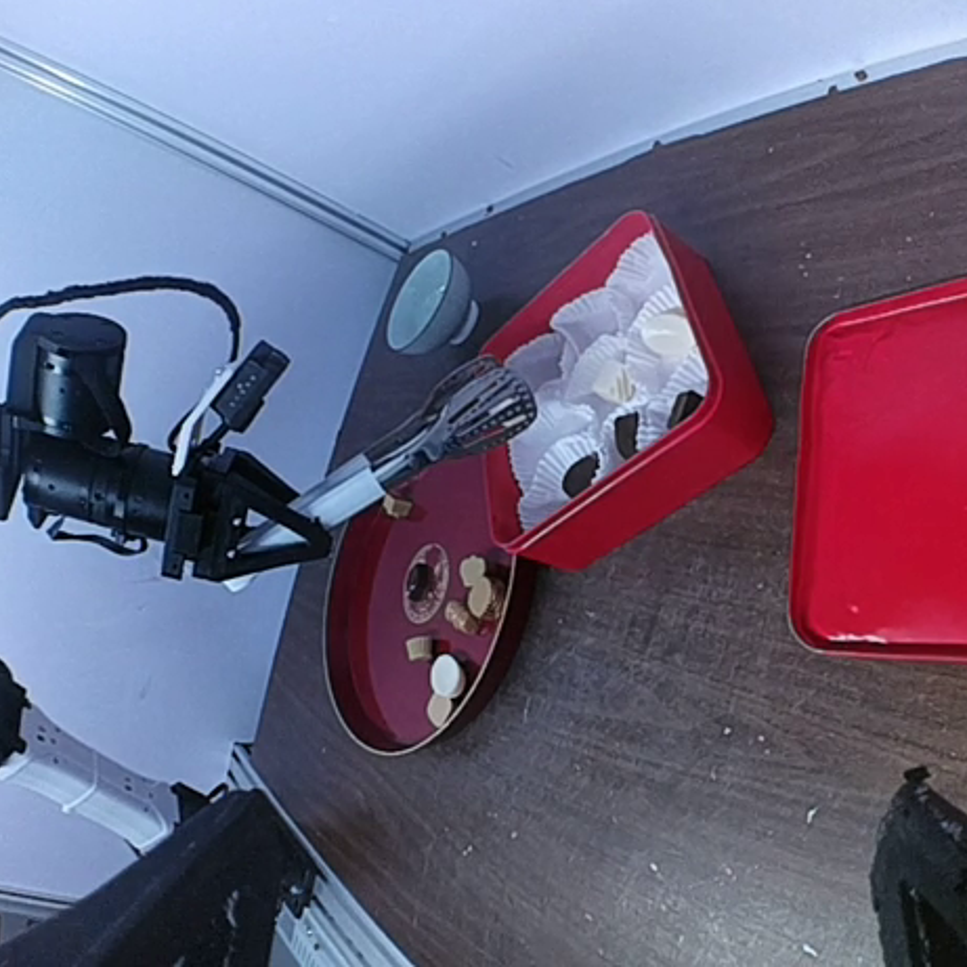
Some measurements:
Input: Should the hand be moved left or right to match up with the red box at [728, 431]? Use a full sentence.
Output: With respect to the fingers, the red box at [728, 431] is located on the right.
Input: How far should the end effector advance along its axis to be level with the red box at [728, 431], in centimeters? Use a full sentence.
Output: Only counting the approach direction, the red box at [728, 431] is forward of the fingertip plane by 29 cm.
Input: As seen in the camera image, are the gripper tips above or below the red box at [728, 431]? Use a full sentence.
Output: In the camera image, the gripper tips are below the red box at [728, 431].
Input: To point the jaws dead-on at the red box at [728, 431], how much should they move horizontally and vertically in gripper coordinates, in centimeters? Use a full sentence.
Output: The gripper should go 9 cm to the right and 5 cm down.
